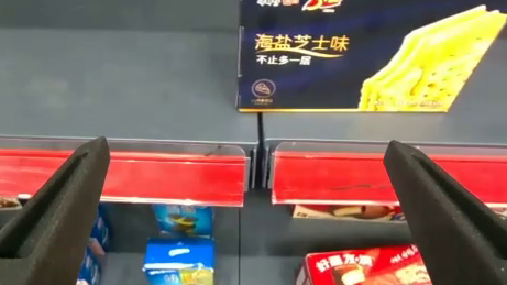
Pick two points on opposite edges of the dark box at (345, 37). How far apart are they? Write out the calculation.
True span ~ 15.5 cm
Opposite edges: (239, 37), (494, 39)
Span in the image = sqrt((494 - 239)**2 + (39 - 37)**2) = 255 px
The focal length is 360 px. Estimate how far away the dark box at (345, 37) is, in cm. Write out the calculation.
Depth = focal length * true span / span in the image = 360 * 15.5 / 255 = 21.9 cm
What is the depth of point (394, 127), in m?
0.253
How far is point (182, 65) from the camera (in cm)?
30.4
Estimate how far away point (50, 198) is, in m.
0.091
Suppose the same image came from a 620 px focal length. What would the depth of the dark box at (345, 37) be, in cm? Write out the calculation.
Depth = focal length * true span / span in the image = 620 * 15.5 / 255 = 37.7 cm
